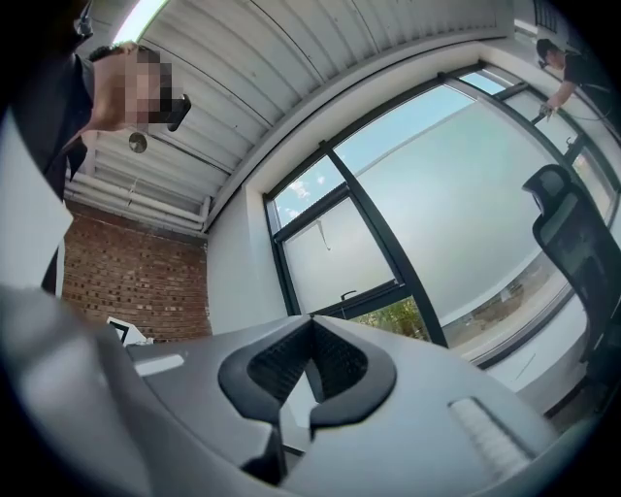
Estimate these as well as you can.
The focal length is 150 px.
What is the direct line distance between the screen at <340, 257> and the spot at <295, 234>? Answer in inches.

approx. 19.6in

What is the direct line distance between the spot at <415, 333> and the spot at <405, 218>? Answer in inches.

approx. 27.7in

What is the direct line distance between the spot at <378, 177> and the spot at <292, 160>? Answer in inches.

approx. 36.0in

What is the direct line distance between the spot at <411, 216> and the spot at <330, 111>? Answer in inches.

approx. 45.7in

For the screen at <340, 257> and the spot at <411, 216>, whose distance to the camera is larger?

the screen at <340, 257>

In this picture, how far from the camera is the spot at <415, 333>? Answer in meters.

approx. 0.679m

